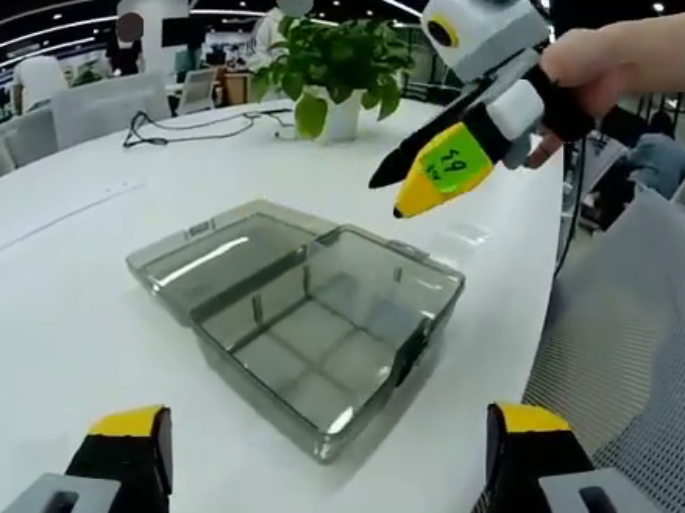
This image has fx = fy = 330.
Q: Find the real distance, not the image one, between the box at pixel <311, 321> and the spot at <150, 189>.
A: Best guess: 372 millimeters.
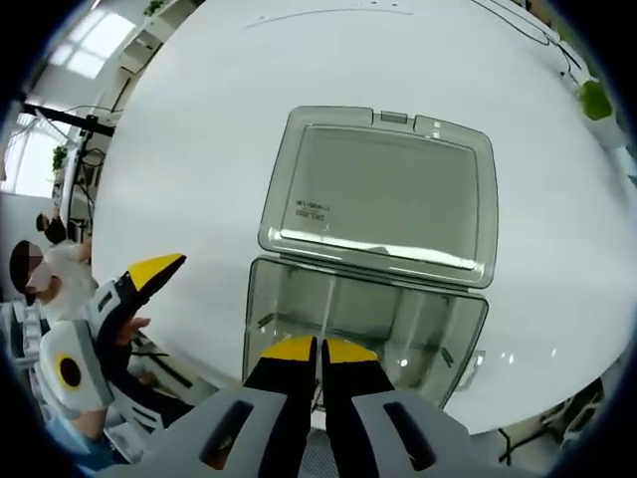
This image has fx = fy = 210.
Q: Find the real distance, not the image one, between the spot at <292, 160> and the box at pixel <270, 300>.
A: Best guess: 111 millimeters.
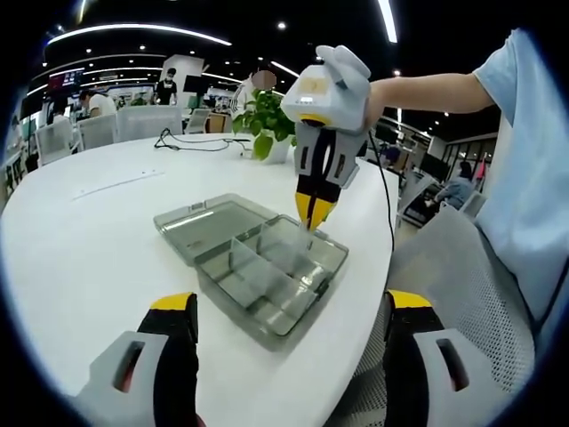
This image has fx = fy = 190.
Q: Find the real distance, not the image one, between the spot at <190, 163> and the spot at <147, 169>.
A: Best guess: 151 millimeters.
